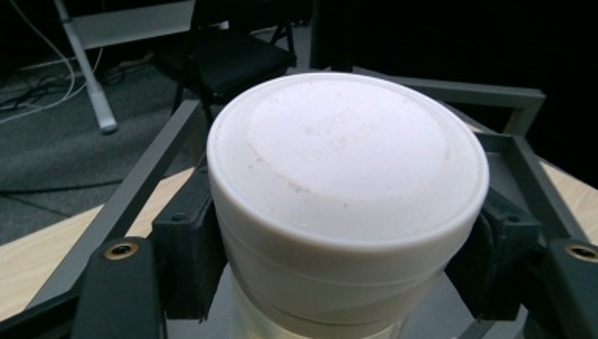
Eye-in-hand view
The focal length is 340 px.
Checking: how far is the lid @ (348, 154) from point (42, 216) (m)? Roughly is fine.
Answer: roughly 1.6 m
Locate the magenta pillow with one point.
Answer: magenta pillow not found
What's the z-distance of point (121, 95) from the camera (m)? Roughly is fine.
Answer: roughly 2.0 m
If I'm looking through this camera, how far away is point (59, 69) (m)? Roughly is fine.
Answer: roughly 2.1 m
